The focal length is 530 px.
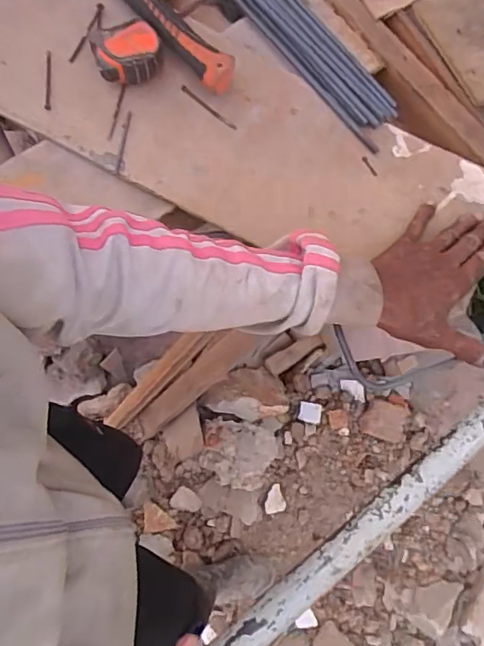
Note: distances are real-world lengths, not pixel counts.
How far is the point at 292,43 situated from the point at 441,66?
0.174 m

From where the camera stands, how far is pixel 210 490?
4.655ft

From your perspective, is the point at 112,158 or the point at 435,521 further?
the point at 435,521

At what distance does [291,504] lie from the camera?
141.4cm

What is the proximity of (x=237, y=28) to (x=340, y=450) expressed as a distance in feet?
3.682

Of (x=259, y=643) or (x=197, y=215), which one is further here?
(x=197, y=215)

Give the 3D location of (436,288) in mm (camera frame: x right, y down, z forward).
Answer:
(181, -32, 496)

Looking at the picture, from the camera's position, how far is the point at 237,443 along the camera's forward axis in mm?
1352

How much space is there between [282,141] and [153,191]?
151 millimetres

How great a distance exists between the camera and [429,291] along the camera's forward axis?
0.495 m

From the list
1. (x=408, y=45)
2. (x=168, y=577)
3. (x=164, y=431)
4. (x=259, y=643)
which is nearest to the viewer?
(x=259, y=643)

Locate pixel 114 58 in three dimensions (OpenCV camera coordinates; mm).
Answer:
(-132, -275, 545)

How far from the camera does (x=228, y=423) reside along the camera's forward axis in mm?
1386

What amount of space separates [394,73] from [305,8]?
0.132 metres

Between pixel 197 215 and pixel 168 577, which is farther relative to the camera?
pixel 168 577

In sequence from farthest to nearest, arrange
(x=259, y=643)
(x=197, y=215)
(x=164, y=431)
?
(x=164, y=431) → (x=197, y=215) → (x=259, y=643)

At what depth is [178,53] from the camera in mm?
570

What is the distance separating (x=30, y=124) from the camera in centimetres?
56.0

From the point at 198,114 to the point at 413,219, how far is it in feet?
0.844

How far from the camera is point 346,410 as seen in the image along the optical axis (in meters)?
1.465

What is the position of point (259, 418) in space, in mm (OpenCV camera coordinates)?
(46, 250, 1396)

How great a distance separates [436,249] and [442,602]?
3.938ft

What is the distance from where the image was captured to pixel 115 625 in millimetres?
497
